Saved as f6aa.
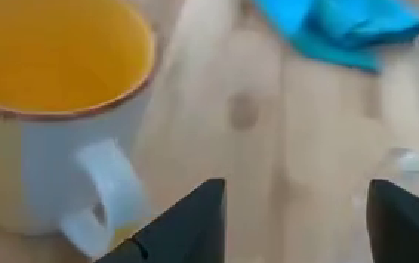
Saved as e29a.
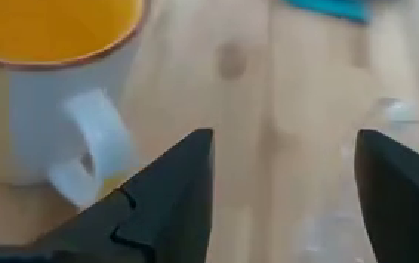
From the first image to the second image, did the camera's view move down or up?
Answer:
down
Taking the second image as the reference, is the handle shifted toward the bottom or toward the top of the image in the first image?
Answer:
toward the bottom
